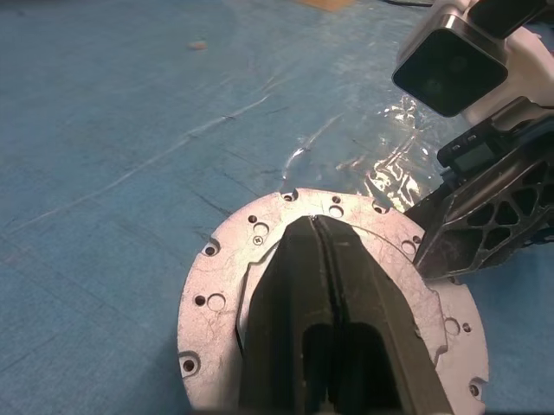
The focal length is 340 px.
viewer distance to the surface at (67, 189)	0.174 m.
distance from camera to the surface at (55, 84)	0.242 m.
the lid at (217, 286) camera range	0.104 m.
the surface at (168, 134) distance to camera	0.218 m.
